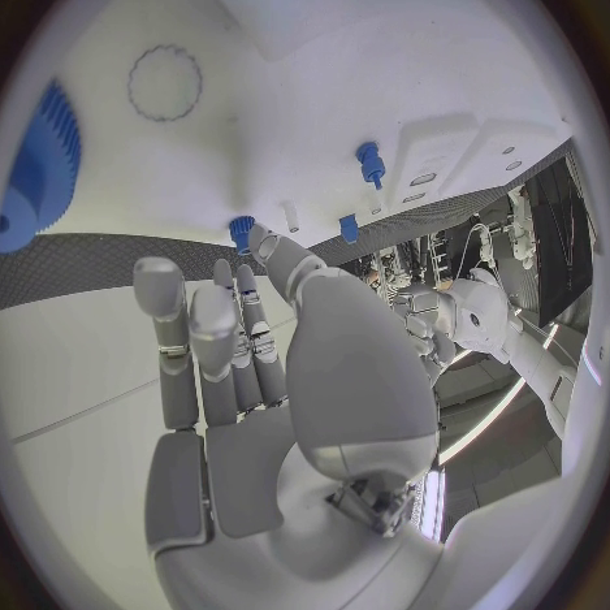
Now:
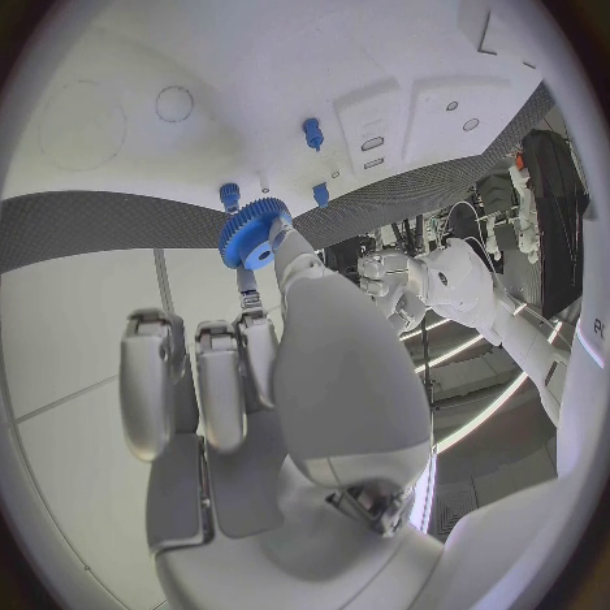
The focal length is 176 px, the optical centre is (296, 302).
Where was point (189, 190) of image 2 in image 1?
[188, 226]
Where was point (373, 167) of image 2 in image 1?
[412, 201]
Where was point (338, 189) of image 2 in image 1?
[366, 220]
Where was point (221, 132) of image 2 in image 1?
[244, 145]
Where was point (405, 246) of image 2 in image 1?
[409, 264]
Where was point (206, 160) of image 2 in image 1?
[214, 187]
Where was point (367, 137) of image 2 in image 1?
[422, 172]
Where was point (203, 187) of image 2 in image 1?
[210, 225]
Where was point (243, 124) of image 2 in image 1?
[281, 136]
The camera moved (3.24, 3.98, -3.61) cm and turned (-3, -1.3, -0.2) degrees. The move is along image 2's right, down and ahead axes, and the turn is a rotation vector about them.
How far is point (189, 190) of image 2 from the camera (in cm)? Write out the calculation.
Match in image 1: (188, 226)
Lens distortion: too large to triangulate
Depth by eye ≈ 14.3 cm
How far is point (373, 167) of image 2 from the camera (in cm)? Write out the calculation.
Match in image 1: (412, 201)
Lens distortion: too large to triangulate
Depth by eye ≈ 18.5 cm
